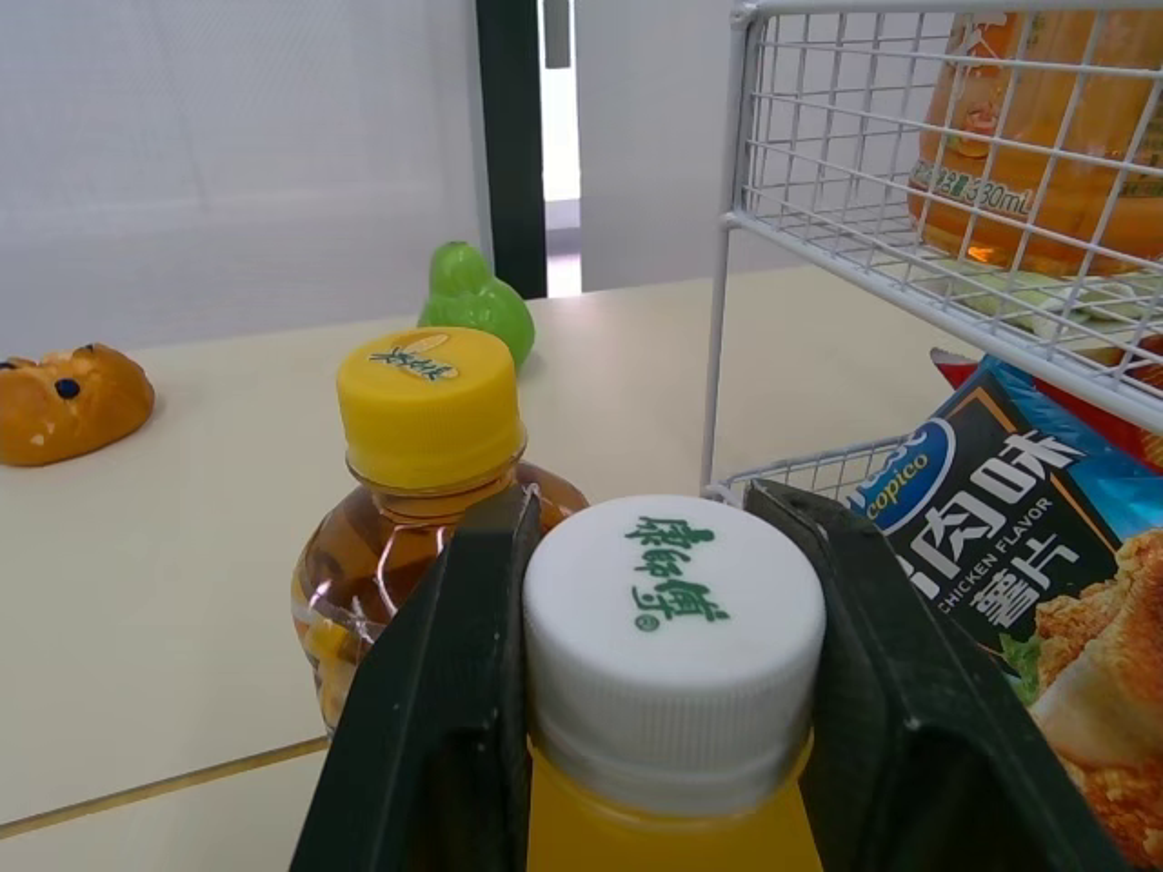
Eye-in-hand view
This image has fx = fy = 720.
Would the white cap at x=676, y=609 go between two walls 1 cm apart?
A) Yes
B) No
B
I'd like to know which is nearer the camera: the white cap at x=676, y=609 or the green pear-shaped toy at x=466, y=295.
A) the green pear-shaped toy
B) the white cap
B
